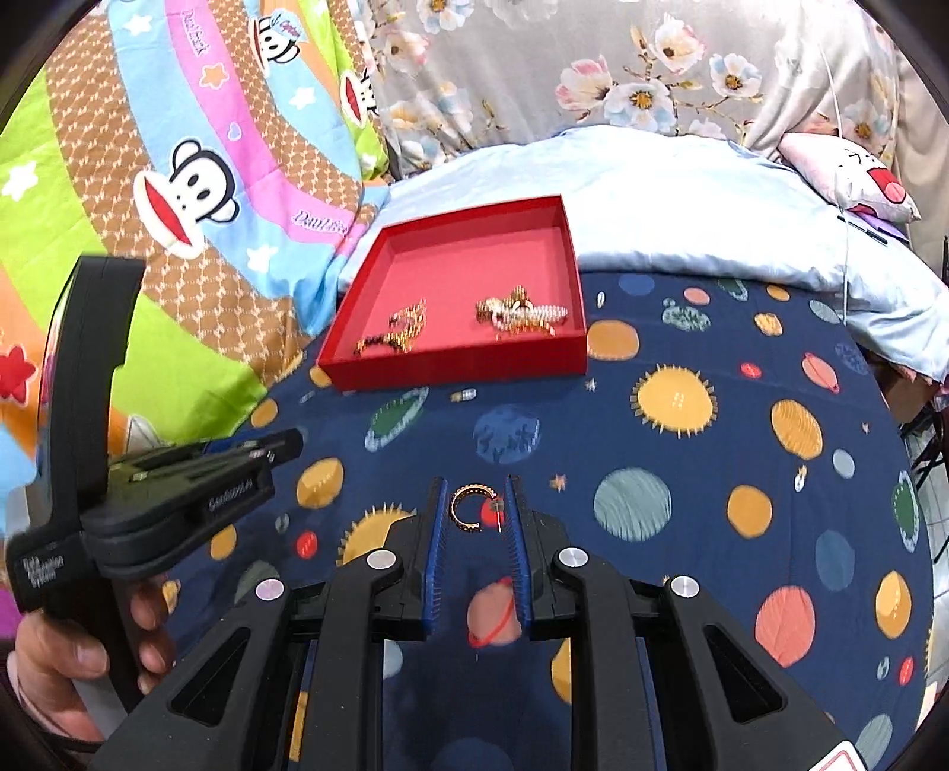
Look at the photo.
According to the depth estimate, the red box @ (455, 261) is 17.1 inches from the camera.
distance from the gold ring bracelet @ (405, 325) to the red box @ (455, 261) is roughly 4.5 inches
